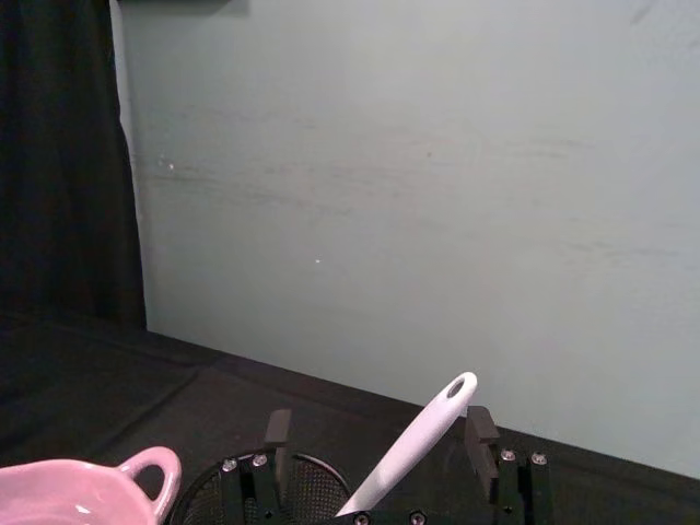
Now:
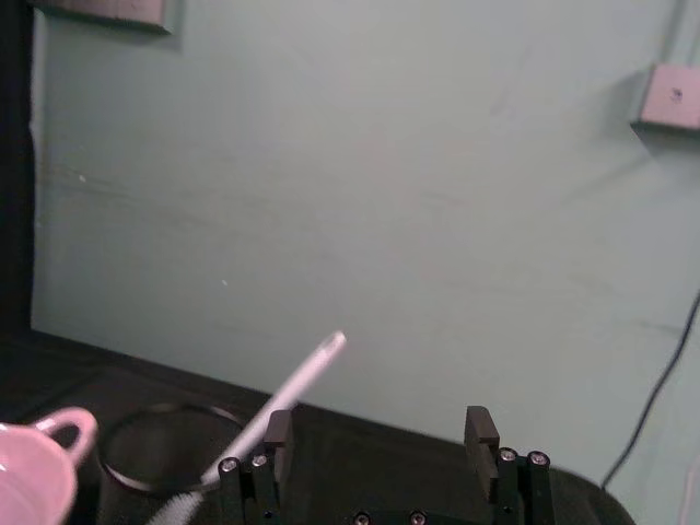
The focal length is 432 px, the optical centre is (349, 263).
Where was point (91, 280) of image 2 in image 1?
[191, 267]
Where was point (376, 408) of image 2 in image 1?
[495, 391]
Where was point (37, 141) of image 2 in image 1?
[128, 134]
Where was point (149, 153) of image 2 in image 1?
[230, 132]
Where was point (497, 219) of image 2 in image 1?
[644, 162]
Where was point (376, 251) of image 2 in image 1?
[486, 215]
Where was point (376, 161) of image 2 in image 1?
[481, 108]
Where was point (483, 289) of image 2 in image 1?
[627, 251]
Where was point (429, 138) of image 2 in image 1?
[547, 69]
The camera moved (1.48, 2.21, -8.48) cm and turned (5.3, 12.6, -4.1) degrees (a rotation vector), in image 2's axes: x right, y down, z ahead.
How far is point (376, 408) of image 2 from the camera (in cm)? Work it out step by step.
In image 1: (495, 391)
Lens distortion: small
With the camera's turn undone = (495, 391) rotated by (-5.3, -12.6, 4.1) degrees = (387, 436)
Disparity in y = 436 - 408 = 28 px
Pixels from centre = 436 - 263 = 173 px
Depth = (focal length * move down - pixels from centre * move ahead) / disparity = (432 * 2.21 - 173 * (-8.48)) / 28 = (954.72 - (-1467.04)) / 28 = 2421.76 / 28 = 86.5 cm
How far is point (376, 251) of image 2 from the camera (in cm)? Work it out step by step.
In image 1: (486, 215)
Lens distortion: small
With the camera's turn undone = (486, 215) rotated by (-5.3, -12.6, 4.1) degrees = (388, 263)
Disparity in x = 388 - 376 = 12 px
Pixels from centre = 388 - 349 = 39 px
Depth = (focal length * move right - pixels from centre * move ahead) / disparity = (432 * 1.48 - 39 * (-8.48)) / 12 = (639.36 - (-330.72)) / 12 = 970.08 / 12 = 80.8 cm
